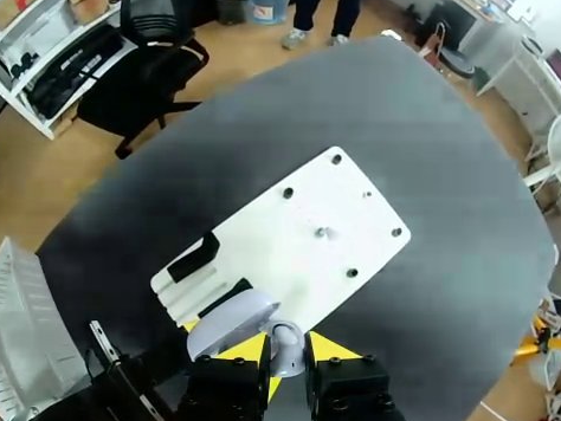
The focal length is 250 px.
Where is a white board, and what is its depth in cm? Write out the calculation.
Location: (275, 247)
Endpoints: (241, 208), (323, 317)
Span in pixels = √((323 - 241)² + (317 - 208)²) = 136 px
Actual span ≈ 15.9 cm
Distance from the camera = focal length · actual span / span in pixels = 250 · 15.9 / 136 = 29.2 cm
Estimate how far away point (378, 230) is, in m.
0.304
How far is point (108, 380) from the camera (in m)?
0.100
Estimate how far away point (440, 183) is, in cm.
33.7
